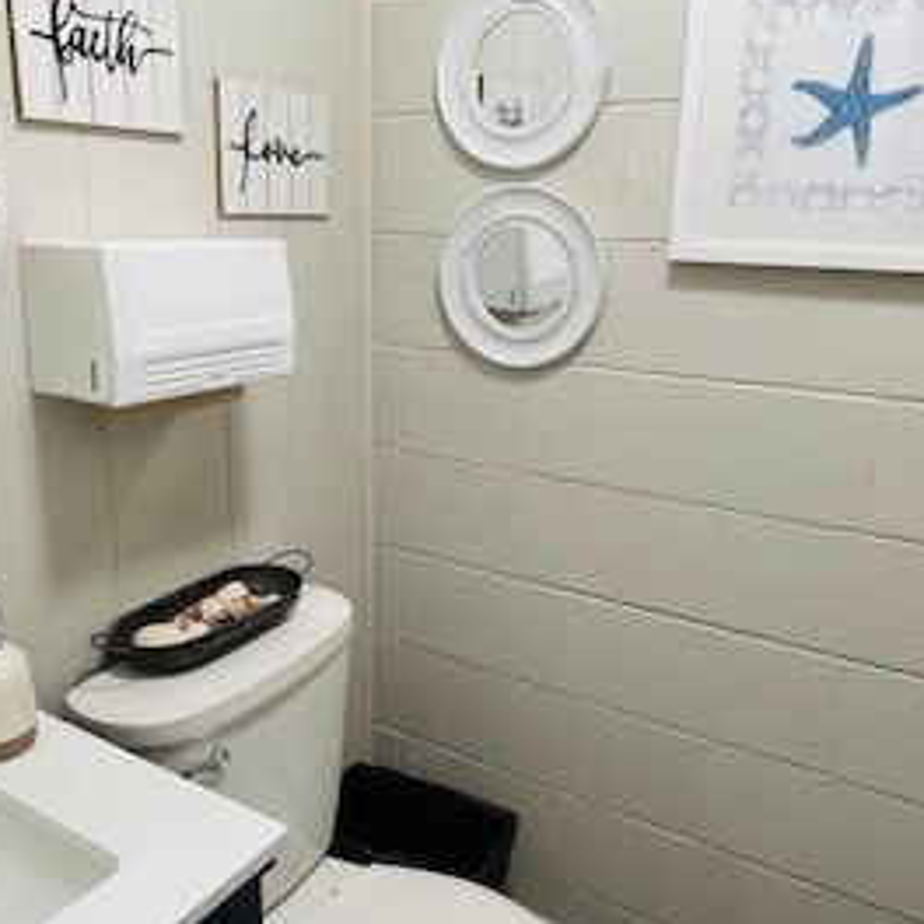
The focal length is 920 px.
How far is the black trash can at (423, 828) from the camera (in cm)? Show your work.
Endpoints: (337, 807), (516, 842)
Physical size ≈ 35.9 cm
Size in the image = √((516 - 337)² + (842 - 807)²) = 182 px
Depth = focal length · physical size / size in the image = 920 · 35.9 / 182 = 181.5 cm
